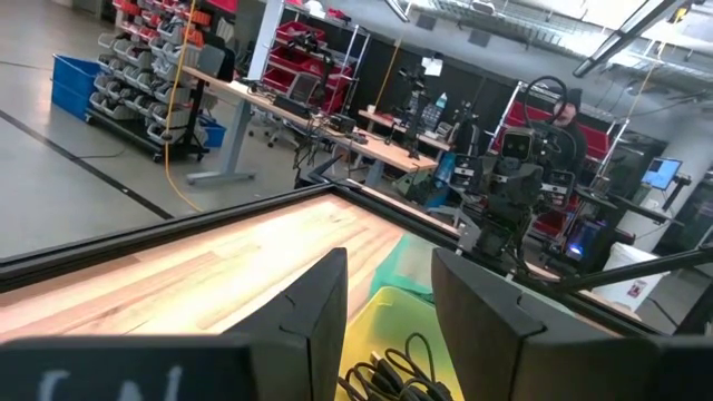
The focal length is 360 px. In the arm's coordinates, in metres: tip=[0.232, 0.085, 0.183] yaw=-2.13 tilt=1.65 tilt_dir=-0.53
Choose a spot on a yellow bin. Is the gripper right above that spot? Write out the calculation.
Yellow bin: pixel (397, 315)
Going straight down, the gripper lands: below the image
Offset right in the image ~ 0.085 m
Offset up in the image ~ 0.232 m
Image right, in the arm's axes = (cos(yaw), sin(yaw)) = (cos(-2.13), sin(-2.13)) = (-0.531, -0.848)
Image up, in the arm's axes = (-sin(yaw), cos(yaw)) = (0.848, -0.531)
Move = offset right * image right + offset up * image up = 0.085 * (-0.531, -0.848) + 0.232 * (0.848, -0.531) = (0.152, -0.195) m
Goal = tip + move = (0.232, 0.085) + (0.152, -0.195) = (0.384, -0.110) m
Distance to move = sqrt(0.152**2 + (-0.195)**2) = 0.247 m
Lined up (within 0.02 m)? 0.247 >= 0.02, so no
